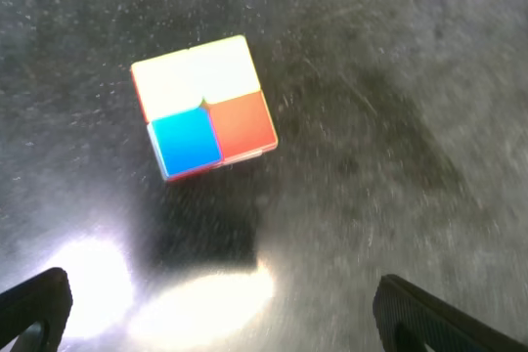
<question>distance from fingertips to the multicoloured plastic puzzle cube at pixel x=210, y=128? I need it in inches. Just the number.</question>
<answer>2.4</answer>
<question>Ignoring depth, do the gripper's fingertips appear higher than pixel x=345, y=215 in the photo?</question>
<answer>no</answer>
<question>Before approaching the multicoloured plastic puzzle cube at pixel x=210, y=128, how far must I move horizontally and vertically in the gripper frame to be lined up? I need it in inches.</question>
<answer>left 0.3 and up 1.1</answer>
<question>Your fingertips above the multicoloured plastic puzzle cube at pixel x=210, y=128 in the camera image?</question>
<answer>no</answer>
